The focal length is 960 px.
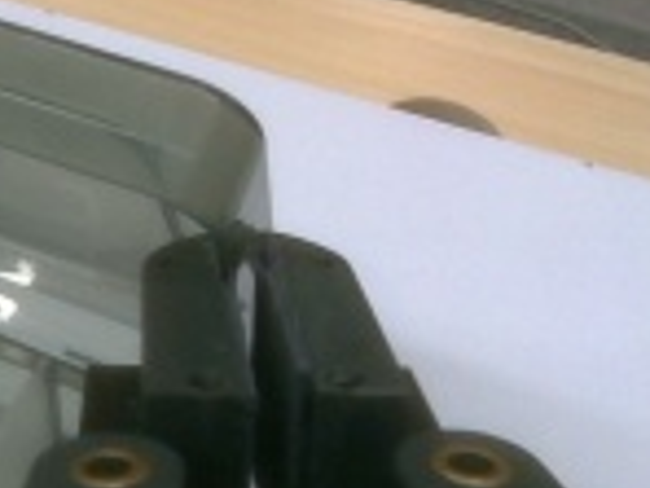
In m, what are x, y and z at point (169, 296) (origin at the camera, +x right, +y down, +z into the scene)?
(-0.015, 0.005, 0.089)

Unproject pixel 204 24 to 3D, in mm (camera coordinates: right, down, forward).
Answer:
(-52, -92, 399)

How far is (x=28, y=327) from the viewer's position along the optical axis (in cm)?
21.1

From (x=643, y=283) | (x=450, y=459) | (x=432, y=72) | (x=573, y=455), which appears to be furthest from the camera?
(x=432, y=72)

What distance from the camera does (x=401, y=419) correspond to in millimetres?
77

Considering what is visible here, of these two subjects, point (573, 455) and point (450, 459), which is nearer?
point (450, 459)

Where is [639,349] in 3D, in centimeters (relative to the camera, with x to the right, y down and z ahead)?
(8.7, 3.0, 29.2)

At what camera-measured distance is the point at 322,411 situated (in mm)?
76

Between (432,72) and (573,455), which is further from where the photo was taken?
(432,72)

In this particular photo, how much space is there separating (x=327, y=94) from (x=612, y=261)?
11.0cm

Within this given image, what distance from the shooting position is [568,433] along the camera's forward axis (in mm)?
269

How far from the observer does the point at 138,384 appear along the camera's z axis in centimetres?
8.2

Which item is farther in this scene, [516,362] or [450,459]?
[516,362]

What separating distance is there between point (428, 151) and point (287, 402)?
26.1cm

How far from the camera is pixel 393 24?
0.42 m

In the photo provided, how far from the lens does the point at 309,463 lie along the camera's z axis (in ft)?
0.25

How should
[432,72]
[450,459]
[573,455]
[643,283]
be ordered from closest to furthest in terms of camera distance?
[450,459]
[573,455]
[643,283]
[432,72]

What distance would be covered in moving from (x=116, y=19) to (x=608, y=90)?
201 millimetres

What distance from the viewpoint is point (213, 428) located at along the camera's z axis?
0.242 feet

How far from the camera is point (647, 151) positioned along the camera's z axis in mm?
386

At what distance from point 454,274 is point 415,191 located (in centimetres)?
3.5

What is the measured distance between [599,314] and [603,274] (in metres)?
0.02

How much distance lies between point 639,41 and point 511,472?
166.5 cm
